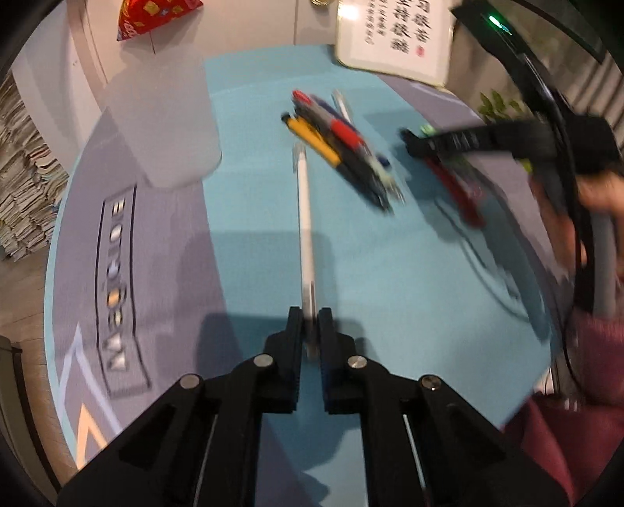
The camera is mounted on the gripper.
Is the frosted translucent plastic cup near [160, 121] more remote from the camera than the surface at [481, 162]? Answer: nope
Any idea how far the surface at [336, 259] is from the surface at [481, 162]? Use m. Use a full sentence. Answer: A straight line from the surface at [336, 259] to the surface at [481, 162] would be 0.221 m long.
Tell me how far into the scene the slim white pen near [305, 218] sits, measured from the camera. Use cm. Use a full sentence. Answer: Relative to the camera, the slim white pen near [305, 218] sits at a depth of 15.2 cm.
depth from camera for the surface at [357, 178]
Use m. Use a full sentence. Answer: Along the camera's viewing axis, the surface at [357, 178] is 0.162 m out.
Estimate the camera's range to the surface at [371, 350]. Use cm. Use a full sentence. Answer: From the viewpoint of this photo, the surface at [371, 350] is 12.3 cm away.
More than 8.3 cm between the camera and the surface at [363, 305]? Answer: yep
